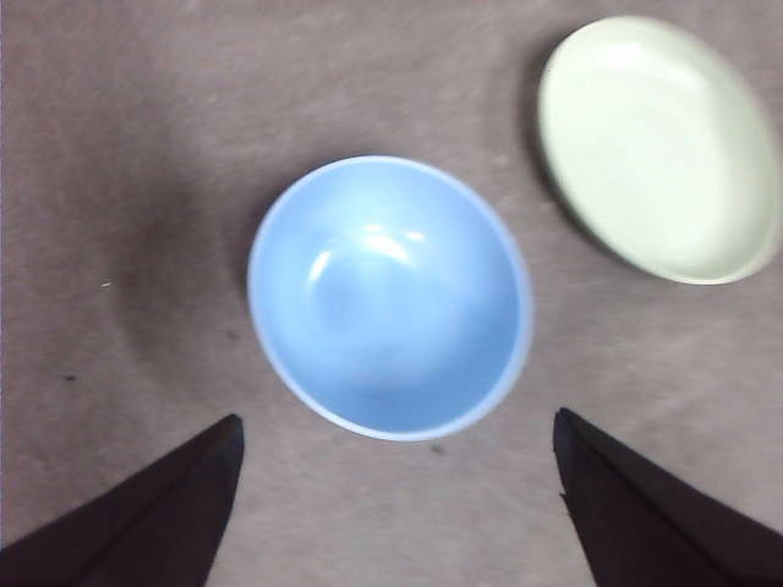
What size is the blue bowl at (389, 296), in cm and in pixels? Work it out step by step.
Real size: about 13.9 cm
Edges: (248, 298), (531, 298)
Size in the image = 531 - 248 = 283 px
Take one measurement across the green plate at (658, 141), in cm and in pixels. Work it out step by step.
Real size: about 19.9 cm
Edges: (581, 29), (745, 275)
Size in the image = sqrt((745 - 581)^2 + (275 - 29)^2) = 296 px
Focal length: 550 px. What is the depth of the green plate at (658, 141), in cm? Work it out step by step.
Distance from the camera = focal length * real size / size in the image = 550 * 19.9 / 296 = 37.0 cm
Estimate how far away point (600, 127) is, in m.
0.390
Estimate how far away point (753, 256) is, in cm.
38.0
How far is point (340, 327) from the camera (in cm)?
29.3
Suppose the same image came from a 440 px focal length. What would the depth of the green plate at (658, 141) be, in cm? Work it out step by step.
Distance from the camera = focal length * real size / size in the image = 440 * 19.9 / 296 = 29.6 cm
